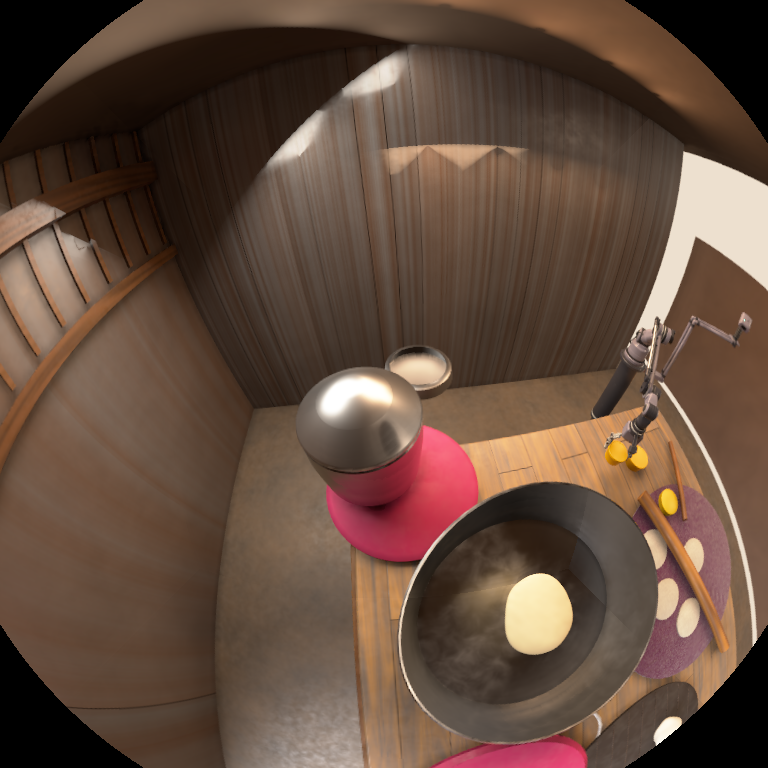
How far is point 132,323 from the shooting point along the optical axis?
913mm

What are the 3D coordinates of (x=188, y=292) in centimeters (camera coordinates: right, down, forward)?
(-125.4, -58.7, 137.1)

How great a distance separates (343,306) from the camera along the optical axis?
1.595 meters

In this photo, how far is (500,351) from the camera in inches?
75.58

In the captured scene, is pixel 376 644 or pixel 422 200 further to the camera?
pixel 422 200

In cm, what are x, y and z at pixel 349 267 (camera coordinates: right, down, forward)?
(-19.2, -64.8, 141.7)

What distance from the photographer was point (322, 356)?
6.113ft

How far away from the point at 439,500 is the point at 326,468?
39.4cm

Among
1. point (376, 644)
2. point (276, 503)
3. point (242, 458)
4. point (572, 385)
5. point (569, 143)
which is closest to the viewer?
point (376, 644)

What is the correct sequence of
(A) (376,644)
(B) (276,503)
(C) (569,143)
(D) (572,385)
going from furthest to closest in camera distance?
(D) (572,385) > (B) (276,503) > (C) (569,143) > (A) (376,644)

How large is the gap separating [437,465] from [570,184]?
1.689m

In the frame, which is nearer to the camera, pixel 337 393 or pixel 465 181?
pixel 337 393

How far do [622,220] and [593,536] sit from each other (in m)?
1.921

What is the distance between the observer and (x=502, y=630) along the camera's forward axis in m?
0.502

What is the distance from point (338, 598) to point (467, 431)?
139.7 centimetres

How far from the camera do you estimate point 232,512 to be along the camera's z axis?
5.110 ft

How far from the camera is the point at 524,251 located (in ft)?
4.445

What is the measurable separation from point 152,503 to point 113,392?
0.568 metres

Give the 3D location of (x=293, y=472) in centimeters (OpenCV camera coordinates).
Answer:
(-63.4, 62.0, 177.3)

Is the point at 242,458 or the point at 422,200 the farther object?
the point at 242,458

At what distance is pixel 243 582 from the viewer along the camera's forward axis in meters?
1.215

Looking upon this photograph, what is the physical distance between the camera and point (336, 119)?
2.711ft

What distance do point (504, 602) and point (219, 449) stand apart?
6.021 feet
